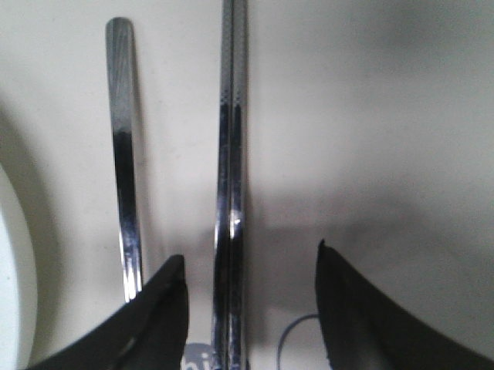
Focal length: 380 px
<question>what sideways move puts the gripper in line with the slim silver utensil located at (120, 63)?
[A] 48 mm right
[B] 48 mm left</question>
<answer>B</answer>
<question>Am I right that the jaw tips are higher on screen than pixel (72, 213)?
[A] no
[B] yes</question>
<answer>A</answer>
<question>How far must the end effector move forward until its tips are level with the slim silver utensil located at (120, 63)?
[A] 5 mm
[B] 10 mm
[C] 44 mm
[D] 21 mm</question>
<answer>C</answer>
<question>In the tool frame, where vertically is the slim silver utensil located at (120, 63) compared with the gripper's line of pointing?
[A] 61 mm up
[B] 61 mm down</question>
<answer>A</answer>
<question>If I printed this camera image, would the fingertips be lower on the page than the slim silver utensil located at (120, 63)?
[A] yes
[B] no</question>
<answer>A</answer>
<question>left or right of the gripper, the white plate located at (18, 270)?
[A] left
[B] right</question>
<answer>A</answer>
